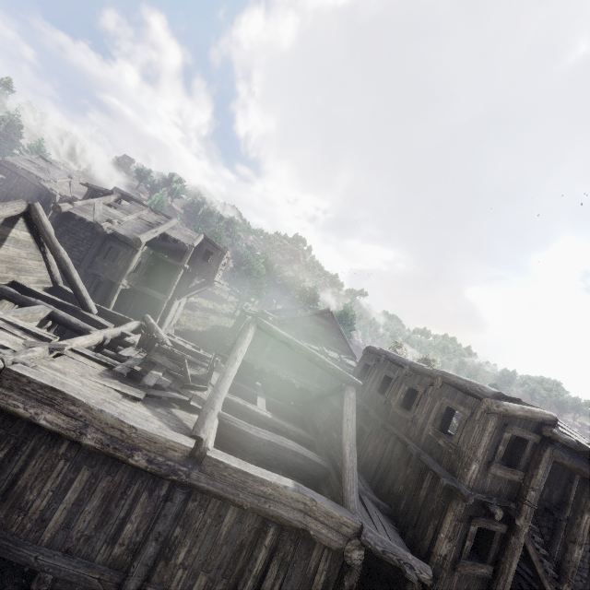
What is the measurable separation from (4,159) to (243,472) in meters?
50.4

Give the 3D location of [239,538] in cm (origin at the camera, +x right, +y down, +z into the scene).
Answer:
(-131, 575, 695)

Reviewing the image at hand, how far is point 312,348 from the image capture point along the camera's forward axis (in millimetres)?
24219

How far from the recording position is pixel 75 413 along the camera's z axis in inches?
256

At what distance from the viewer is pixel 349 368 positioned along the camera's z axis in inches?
986

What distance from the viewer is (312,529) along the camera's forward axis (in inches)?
283

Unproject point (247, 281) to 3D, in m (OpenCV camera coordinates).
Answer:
(-6.72, -1.89, 41.75)

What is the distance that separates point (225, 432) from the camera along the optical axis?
918 cm

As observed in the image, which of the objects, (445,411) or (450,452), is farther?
(445,411)

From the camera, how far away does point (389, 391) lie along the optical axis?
13.7 meters

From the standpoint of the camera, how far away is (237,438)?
9.22 m

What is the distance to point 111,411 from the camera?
6.76m

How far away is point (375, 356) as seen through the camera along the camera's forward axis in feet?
53.6

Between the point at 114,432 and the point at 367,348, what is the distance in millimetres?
13681

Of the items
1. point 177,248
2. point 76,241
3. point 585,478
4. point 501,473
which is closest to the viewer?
point 501,473

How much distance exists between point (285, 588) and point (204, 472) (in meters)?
3.43

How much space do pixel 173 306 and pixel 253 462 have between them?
45.9 ft

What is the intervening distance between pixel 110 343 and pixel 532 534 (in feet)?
53.4

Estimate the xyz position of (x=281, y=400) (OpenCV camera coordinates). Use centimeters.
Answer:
(-73, 578, 1616)

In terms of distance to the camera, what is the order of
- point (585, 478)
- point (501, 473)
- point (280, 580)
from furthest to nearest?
point (585, 478) → point (501, 473) → point (280, 580)

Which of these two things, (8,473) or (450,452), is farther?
(450,452)

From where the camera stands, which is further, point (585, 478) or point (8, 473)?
point (585, 478)

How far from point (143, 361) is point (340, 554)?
804cm
